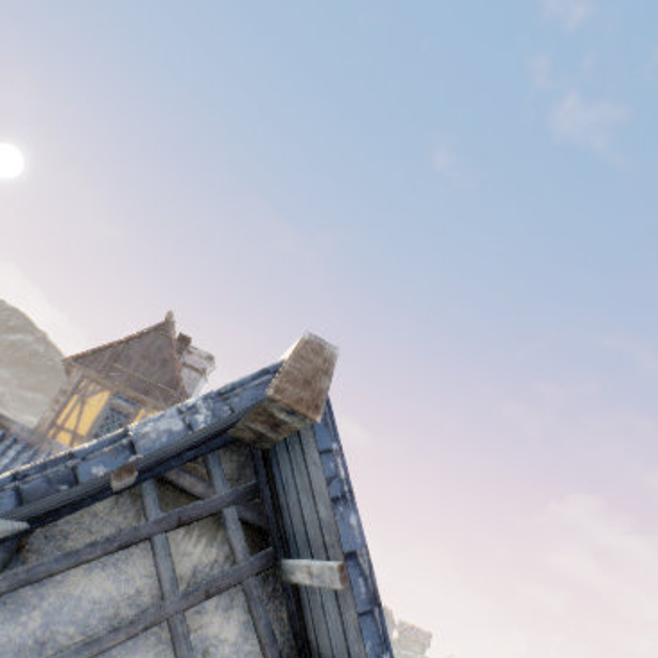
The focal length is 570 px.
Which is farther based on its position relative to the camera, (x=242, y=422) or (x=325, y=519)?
(x=242, y=422)

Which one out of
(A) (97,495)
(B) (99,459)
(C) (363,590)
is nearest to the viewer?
(B) (99,459)

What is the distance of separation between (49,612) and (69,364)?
18183 millimetres

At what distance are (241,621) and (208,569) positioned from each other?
10.9 inches

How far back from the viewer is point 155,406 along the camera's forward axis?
18945 millimetres

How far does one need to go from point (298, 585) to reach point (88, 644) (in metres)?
0.94

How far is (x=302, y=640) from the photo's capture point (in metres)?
2.74

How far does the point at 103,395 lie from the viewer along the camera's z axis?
739 inches

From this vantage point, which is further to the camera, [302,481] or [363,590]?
[302,481]

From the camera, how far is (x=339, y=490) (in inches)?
87.2

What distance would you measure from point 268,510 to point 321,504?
691mm

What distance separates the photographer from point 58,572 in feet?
8.12

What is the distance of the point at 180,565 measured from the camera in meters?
2.69

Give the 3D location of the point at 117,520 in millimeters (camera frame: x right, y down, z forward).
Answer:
(-1005, 901, 2652)

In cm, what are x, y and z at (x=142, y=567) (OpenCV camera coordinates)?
(-87, 110, 263)

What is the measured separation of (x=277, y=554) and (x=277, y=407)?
3.15ft

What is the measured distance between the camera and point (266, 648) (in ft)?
8.79

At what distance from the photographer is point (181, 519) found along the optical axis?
272cm

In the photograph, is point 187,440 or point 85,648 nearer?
point 187,440

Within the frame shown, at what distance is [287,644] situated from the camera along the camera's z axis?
2753mm

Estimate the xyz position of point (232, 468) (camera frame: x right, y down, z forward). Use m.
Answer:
(-0.51, 0.72, 2.93)

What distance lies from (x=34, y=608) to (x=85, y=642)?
262mm

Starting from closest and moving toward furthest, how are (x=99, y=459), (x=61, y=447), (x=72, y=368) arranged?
(x=99, y=459), (x=61, y=447), (x=72, y=368)
